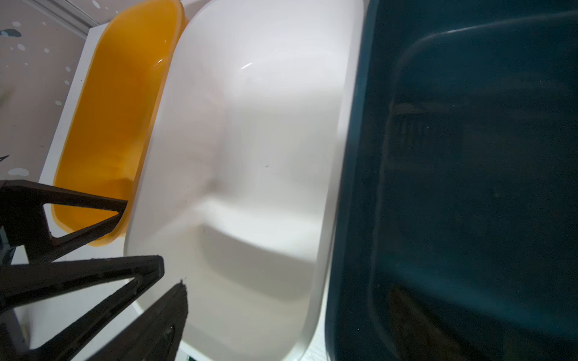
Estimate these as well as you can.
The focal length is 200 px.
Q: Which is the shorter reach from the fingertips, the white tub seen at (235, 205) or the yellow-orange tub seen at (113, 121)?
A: That's the white tub.
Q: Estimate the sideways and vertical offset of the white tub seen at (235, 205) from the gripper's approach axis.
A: Move the gripper 4.9 cm left and 2.5 cm down.
